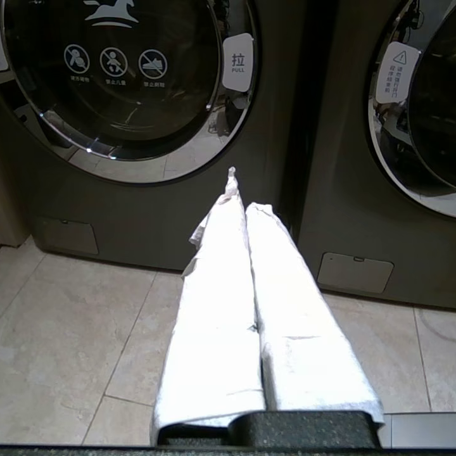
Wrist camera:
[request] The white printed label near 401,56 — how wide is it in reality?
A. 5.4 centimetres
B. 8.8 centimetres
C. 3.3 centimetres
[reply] A
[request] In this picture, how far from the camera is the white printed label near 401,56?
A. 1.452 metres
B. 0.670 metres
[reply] B
